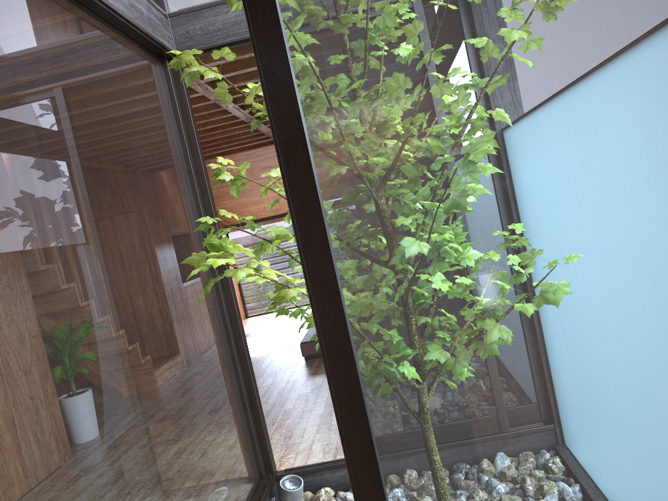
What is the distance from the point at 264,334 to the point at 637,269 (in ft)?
22.9

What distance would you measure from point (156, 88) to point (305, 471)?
2.11 metres

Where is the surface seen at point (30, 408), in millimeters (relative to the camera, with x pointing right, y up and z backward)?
(-764, -377, -1413)

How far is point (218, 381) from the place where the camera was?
9.07ft

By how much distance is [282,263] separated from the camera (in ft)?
31.1

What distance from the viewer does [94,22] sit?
225 centimetres

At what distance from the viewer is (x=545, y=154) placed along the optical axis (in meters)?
0.90

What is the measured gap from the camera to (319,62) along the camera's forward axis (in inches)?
36.0

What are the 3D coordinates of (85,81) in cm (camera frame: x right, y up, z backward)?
(-92, 61, -207)

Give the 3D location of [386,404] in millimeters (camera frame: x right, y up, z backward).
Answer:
(71, -248, -950)

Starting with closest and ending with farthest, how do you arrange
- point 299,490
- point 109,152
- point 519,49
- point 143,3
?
point 519,49
point 109,152
point 143,3
point 299,490

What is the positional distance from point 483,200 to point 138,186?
5.80ft

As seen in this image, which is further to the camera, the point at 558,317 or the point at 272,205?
the point at 272,205

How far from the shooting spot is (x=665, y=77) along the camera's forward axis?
0.88 meters

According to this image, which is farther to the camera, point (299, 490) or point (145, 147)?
point (299, 490)

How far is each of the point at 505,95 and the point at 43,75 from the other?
1513 mm

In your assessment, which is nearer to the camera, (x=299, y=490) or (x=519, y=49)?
(x=519, y=49)

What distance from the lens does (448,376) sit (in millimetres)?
939

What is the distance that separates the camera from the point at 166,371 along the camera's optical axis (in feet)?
7.28

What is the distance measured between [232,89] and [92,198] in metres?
2.39

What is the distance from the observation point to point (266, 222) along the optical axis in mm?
9442

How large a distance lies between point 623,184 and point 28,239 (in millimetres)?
1433

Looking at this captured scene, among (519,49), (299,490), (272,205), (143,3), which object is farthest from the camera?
(299,490)
